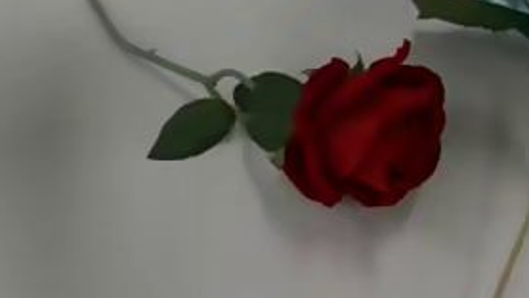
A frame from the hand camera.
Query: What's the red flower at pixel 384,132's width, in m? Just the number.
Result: 0.076
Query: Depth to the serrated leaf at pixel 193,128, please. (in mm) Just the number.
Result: 459
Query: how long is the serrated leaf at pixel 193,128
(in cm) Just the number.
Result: 5.6
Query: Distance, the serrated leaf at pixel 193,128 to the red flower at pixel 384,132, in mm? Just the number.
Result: 137
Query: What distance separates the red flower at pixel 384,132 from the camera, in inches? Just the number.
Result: 13.9
